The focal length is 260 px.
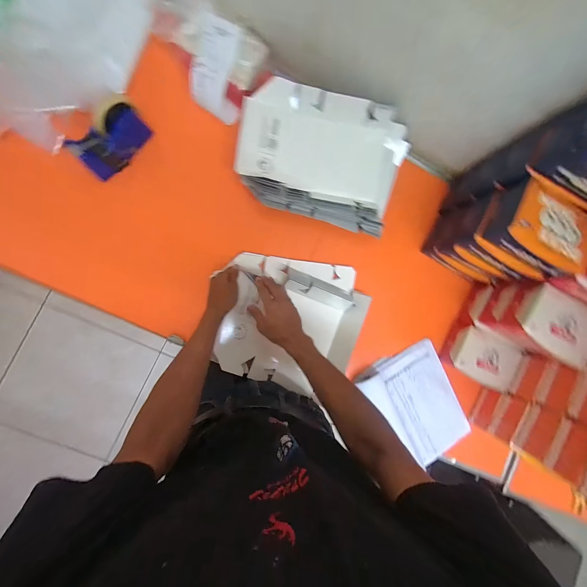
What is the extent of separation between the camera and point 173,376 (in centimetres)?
41.6

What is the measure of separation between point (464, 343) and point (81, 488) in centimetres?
78.7

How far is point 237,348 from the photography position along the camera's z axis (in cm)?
59.3

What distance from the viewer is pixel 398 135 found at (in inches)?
24.59

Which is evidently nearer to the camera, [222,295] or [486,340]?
[222,295]

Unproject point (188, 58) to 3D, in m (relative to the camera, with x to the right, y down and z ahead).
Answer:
(-0.225, -0.502, 0.545)

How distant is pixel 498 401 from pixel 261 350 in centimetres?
65.9

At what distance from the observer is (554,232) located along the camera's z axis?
0.471m

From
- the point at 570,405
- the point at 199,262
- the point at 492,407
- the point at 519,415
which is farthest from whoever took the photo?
the point at 199,262

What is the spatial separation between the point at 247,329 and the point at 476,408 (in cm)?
69.0

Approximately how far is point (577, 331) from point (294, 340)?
24.34 inches

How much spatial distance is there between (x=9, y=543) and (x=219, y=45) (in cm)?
79.9

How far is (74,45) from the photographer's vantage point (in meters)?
0.534

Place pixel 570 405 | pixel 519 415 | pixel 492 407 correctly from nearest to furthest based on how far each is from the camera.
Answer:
1. pixel 570 405
2. pixel 519 415
3. pixel 492 407

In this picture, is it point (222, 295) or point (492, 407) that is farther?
point (492, 407)

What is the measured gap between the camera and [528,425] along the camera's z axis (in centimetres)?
61.0

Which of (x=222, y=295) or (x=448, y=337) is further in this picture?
(x=448, y=337)

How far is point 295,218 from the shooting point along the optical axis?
102.5 cm

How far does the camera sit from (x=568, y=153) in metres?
0.405

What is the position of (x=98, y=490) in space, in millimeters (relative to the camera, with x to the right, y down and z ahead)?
(-222, 224, 291)

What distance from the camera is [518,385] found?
2.196 feet

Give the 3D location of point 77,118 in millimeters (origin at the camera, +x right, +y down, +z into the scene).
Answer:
(-465, -375, 548)

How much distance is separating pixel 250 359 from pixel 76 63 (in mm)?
736
